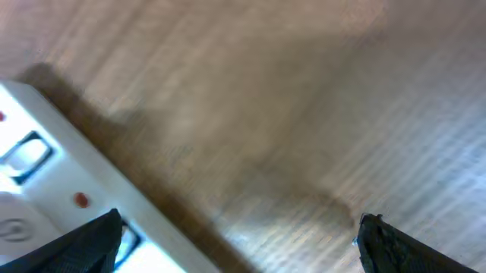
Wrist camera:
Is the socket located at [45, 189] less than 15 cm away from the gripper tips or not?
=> yep
